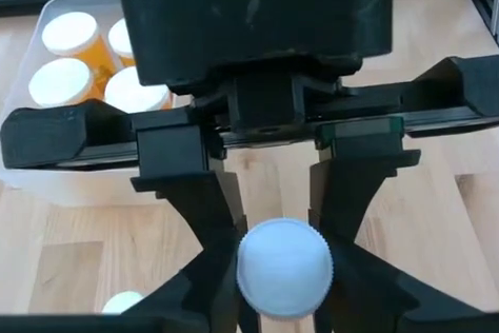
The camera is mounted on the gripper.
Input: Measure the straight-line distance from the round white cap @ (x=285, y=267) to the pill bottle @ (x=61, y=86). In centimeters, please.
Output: 22.6
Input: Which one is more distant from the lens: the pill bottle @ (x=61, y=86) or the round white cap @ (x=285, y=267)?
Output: pill bottle
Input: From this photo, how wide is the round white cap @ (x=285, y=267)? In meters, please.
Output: 0.023
